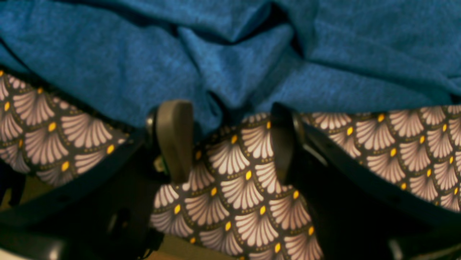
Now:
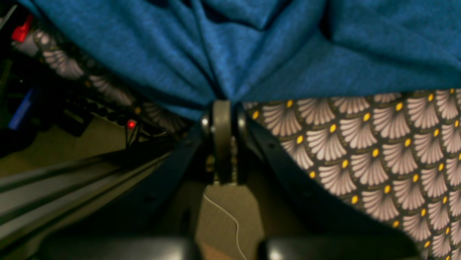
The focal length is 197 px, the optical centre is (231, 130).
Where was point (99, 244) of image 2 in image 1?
on the gripper
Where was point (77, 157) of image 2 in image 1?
hidden
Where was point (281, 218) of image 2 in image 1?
on the gripper
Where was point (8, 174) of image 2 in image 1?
out of view
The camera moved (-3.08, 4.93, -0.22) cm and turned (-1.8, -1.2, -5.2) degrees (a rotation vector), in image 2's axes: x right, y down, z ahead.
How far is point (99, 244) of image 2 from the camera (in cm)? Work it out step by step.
In image 1: it moves with the camera, so can't triangulate
Estimated depth ≈ 3.6 cm
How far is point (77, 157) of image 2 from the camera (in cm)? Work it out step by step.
In image 1: hidden, so can't triangulate
Estimated depth ≈ 85.6 cm
